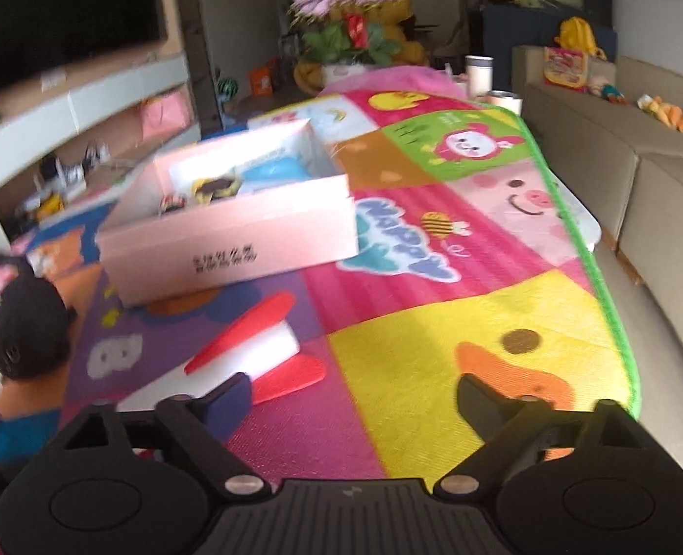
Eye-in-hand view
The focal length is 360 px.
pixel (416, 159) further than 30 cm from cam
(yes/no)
yes

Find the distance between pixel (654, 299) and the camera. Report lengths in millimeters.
~847 mm

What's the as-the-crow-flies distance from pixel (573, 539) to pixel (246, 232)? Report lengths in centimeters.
~24.8 cm

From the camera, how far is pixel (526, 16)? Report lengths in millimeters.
~1564 mm

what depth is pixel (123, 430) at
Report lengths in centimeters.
~6.8 cm

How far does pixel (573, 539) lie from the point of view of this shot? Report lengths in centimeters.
~3.6 cm

